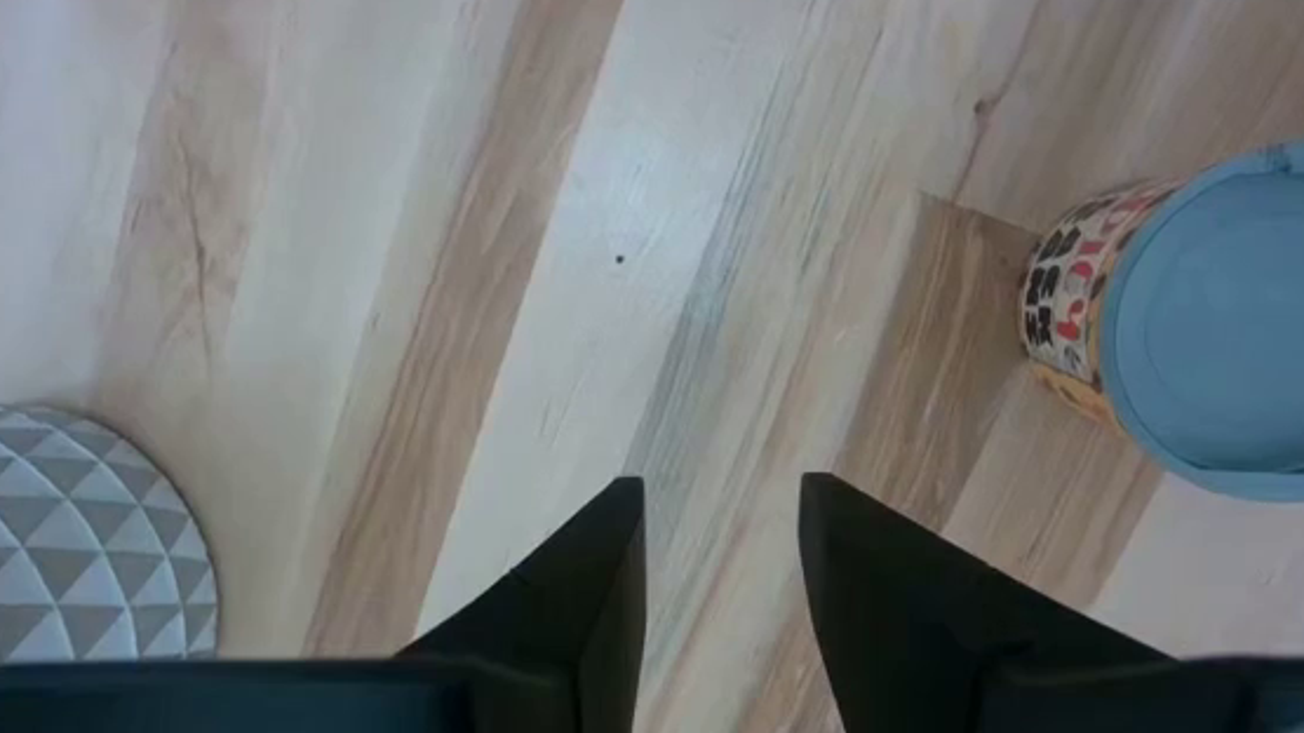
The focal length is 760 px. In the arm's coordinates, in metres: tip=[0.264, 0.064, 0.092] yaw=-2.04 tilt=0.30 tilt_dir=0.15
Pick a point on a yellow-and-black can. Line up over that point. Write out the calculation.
Yellow-and-black can: pixel (1255, 320)
Where the gripper would land: (754, 405)
Offset right in the picture ≈ 0.094 m
Offset up in the picture ≈ 0.026 m
Picture right, in the arm's axes = (cos(yaw), sin(yaw)) = (cos(-2.04), sin(-2.04)) = (-0.452, -0.892)
Picture up, in the arm's axes = (-sin(yaw), cos(yaw)) = (0.892, -0.452)
Move = offset right * picture right + offset up * picture up = 0.094 * (-0.452, -0.892) + 0.026 * (0.892, -0.452) = (-0.019, -0.096) m
Goal = tip + move = (0.264, 0.064) + (-0.019, -0.096) = (0.245, -0.032) m
Distance to move = sqrt((-0.019)^2 + (-0.096)^2) = 0.098 m
Lined up to begin with (within 0.02 m)? 0.098 >= 0.02, so no
